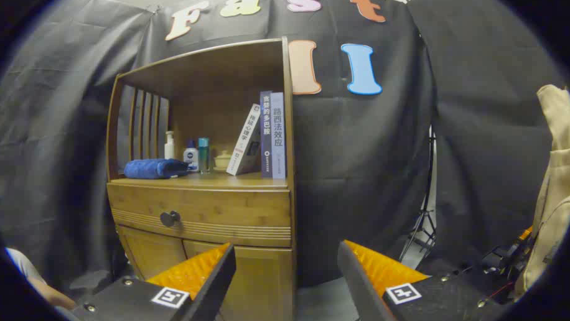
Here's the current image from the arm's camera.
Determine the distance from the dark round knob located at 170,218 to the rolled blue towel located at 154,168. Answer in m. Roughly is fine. 0.20 metres
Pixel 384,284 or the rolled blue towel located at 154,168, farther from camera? The rolled blue towel located at 154,168
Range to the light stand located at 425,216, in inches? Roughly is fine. 34 inches
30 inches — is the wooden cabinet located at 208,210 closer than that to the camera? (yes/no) Yes
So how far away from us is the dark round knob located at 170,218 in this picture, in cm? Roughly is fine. 39 centimetres
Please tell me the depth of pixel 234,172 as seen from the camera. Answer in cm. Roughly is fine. 61 centimetres
